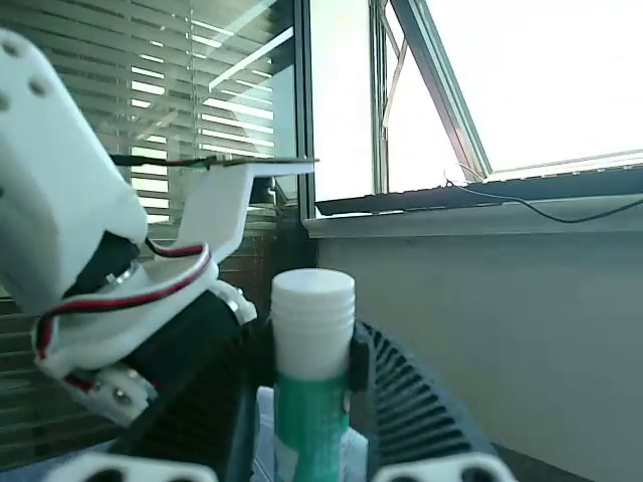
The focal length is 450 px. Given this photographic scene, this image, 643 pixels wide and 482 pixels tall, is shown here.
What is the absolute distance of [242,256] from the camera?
28.09 inches

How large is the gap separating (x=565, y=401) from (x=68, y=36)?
2.378 feet

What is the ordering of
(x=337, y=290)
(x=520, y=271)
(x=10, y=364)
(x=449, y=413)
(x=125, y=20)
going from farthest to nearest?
(x=125, y=20) > (x=10, y=364) > (x=520, y=271) > (x=337, y=290) > (x=449, y=413)

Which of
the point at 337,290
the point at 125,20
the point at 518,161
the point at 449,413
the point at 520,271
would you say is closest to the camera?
the point at 449,413

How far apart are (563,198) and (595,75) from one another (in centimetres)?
45.0

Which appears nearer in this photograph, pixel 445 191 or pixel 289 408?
pixel 289 408

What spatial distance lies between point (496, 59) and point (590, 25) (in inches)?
6.73

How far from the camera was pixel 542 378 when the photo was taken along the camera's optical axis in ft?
1.534

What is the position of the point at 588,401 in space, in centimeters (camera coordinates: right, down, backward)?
(24.3, 15.2, -43.3)

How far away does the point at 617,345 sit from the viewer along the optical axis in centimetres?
40.7

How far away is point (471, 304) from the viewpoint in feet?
1.723

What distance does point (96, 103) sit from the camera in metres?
0.606

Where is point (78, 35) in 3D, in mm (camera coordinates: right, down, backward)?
(-332, -270, -593)

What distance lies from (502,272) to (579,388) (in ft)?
0.429

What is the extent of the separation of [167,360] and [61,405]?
1.748 ft

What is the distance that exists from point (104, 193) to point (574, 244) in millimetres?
413

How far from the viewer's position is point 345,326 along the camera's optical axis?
11.7 cm

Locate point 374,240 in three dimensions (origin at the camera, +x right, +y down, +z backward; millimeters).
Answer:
(59, -1, -641)

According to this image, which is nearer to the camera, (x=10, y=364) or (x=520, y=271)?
(x=520, y=271)

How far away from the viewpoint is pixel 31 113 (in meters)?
0.119

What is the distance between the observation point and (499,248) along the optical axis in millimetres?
487

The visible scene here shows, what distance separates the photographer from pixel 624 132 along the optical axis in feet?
2.394

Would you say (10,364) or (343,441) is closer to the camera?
(343,441)
